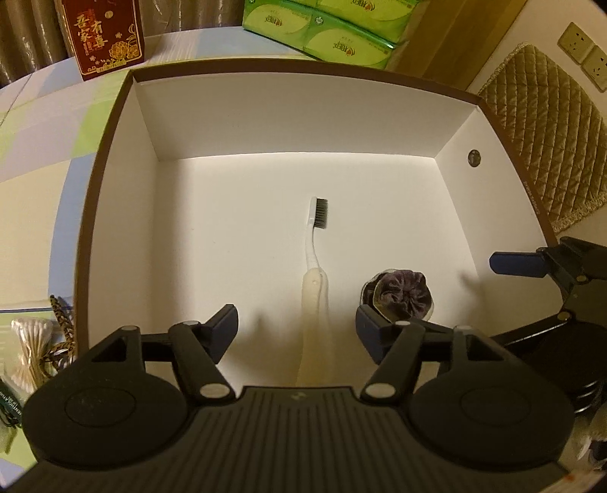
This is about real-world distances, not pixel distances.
The segment joining the spot at (162, 289) and the spot at (306, 120) has a length of 8 in.
Ranking the spot at (476, 237) and the spot at (177, 294) by depth, the farther comes out as the spot at (476, 237).
From the look of it, the spot at (306, 120) is 10 in from the camera.
The photo places the spot at (189, 265) at a depth of 9 in.
From the spot at (433, 91) to the spot at (189, 265) it is 11 in.
From where the picture was taken, the spot at (210, 232) is about 9 in away.
The depth of the spot at (162, 289) is 8 in.
The distance between the lens and the spot at (433, 91) is 9 in.
